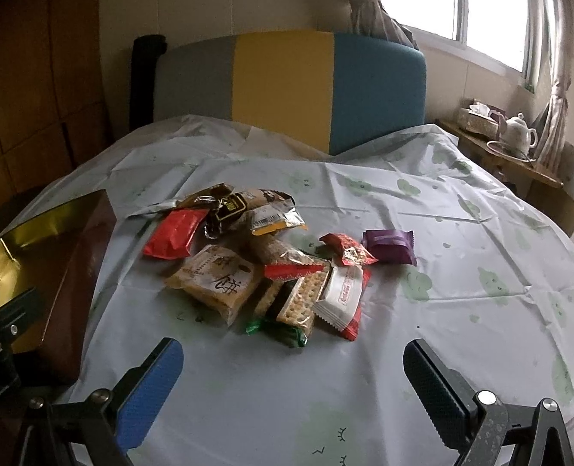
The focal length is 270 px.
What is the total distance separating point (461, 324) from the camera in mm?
212

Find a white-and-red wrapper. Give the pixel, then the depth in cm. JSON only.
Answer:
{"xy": [342, 295], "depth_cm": 21.9}

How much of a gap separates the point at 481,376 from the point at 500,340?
2.28 inches

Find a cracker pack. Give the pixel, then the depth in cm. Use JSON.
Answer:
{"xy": [302, 301], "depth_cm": 21.8}

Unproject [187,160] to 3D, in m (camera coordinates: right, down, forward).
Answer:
(-0.209, -0.156, 0.519)

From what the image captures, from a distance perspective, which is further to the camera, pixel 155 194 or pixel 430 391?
pixel 155 194

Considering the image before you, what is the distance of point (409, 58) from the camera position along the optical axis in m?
0.791

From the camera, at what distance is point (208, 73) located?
0.895m

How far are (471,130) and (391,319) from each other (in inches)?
44.79

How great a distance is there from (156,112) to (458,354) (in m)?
1.255

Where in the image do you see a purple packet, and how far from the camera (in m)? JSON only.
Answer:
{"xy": [390, 245], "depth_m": 0.273}

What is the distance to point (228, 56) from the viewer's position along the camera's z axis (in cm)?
86.1

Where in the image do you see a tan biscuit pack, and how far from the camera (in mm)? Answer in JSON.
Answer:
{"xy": [213, 282], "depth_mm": 225}

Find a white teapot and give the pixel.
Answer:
[519,131]

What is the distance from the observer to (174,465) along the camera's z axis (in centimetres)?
11.2

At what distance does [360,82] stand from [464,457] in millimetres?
1053

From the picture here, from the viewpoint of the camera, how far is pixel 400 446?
12.5cm

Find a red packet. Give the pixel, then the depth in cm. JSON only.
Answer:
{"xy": [175, 234], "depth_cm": 29.0}

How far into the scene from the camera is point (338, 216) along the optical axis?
36.0 centimetres

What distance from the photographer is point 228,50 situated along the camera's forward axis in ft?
2.798

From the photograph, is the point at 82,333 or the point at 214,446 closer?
the point at 214,446

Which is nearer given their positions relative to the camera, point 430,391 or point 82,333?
point 430,391

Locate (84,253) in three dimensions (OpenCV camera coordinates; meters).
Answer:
(-0.223, 0.015, 0.228)
